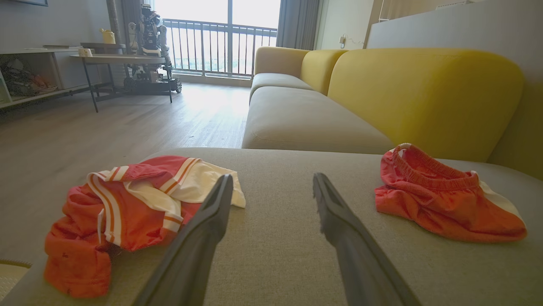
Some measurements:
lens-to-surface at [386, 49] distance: 41.7 inches
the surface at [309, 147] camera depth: 28.4 inches
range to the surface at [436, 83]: 26.5 inches
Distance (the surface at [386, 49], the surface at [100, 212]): 51.7 inches
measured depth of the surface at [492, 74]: 24.1 inches
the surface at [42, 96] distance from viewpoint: 65.0 inches
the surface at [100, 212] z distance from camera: 8.7 inches
